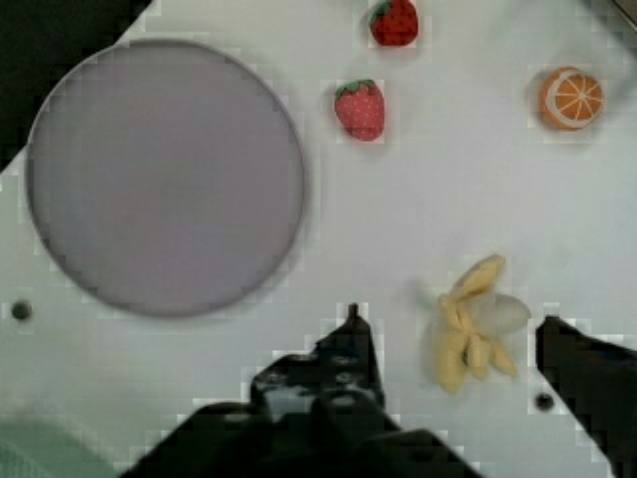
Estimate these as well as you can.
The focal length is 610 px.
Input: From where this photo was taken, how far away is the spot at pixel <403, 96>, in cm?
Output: 58.6 cm
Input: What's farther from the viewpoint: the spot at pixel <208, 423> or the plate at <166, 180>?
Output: the plate at <166, 180>
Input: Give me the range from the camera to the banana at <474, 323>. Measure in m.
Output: 0.576 m
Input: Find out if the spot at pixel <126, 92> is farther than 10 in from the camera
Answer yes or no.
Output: yes
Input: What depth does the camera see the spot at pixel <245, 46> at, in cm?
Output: 58.0 cm
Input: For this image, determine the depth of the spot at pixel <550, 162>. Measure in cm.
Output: 58.5 cm
